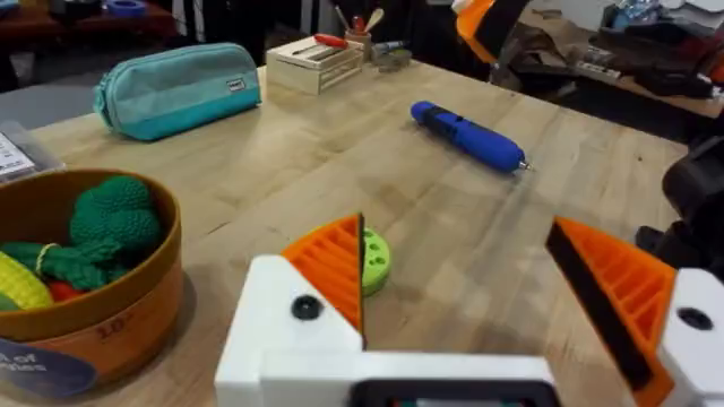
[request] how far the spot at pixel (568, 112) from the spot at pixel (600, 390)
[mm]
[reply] The distance is about 677 millimeters.
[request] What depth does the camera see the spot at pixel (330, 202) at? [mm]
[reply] Close to 487 millimeters.
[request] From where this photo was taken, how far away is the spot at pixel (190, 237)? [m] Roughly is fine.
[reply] Its depth is about 0.41 meters.
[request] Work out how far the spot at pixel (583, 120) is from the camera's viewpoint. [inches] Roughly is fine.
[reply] Close to 33 inches.
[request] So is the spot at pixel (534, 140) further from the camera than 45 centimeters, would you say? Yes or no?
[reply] yes
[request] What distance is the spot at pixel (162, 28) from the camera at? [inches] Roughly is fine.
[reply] Roughly 84 inches.
